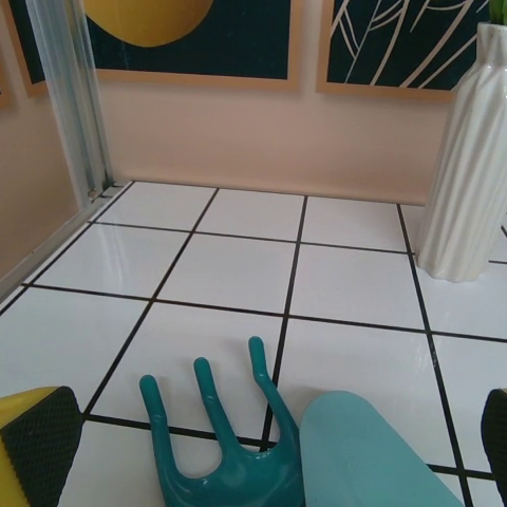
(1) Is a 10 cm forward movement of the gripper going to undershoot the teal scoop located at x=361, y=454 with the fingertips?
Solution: No.
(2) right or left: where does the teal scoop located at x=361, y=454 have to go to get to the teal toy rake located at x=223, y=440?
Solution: Left.
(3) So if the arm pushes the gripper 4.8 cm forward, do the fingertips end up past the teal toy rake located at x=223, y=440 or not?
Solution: No.
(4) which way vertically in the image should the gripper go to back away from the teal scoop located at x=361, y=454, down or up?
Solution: Up.
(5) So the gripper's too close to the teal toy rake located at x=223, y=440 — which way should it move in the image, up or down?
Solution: Up.
